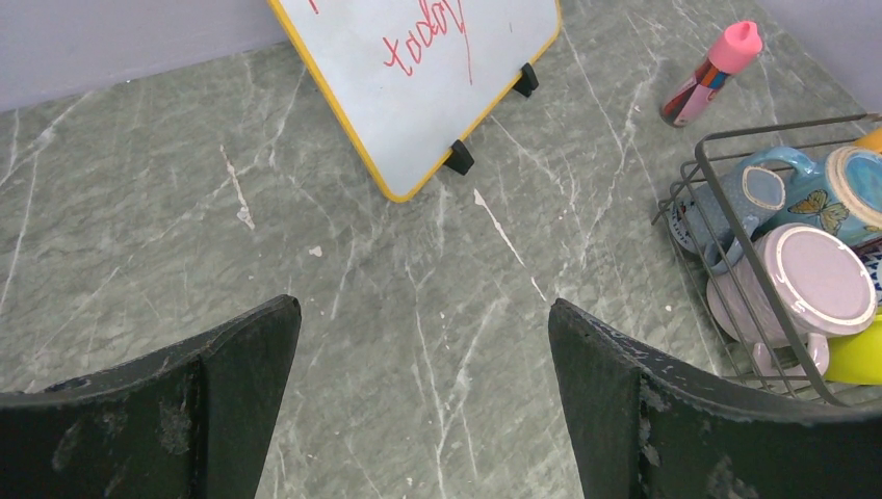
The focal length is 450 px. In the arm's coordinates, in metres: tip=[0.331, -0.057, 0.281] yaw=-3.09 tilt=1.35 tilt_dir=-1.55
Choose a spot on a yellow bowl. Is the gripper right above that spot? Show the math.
Yellow bowl: pixel (855, 350)
Where the gripper would land: (393, 407)
Error right in the image ≈ 0.385 m
Error up in the image ≈ 0.043 m
Image right, in the arm's axes = (cos(yaw), sin(yaw)) = (cos(-3.09), sin(-3.09)) = (-0.999, -0.052)
Image up, in the arm's axes = (-sin(yaw), cos(yaw)) = (0.052, -0.999)
Move = error right × image right + error up × image up = 0.385 × (-0.999, -0.052) + 0.043 × (0.052, -0.999) = (-0.382, -0.063) m
New position = tip + move = (0.331, -0.057) + (-0.382, -0.063) = (-0.051, -0.120) m
Distance to move = √((-0.382)² + (-0.063)²) = 0.387 m
Lined up (within 0.02 m)? 0.387 ≥ 0.02, so no
